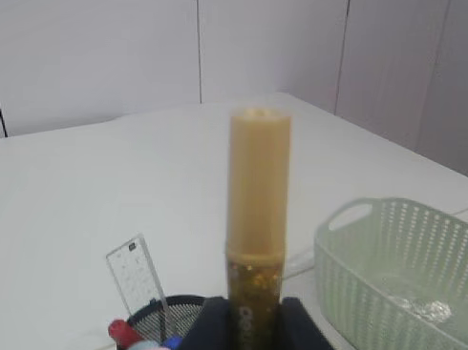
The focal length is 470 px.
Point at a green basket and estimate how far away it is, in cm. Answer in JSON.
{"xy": [437, 299], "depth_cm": 50.4}
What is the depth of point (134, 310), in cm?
33.1
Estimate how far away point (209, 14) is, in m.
0.959
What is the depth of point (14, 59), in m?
0.833
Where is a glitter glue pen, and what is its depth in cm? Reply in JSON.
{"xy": [259, 130], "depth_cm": 9.3}
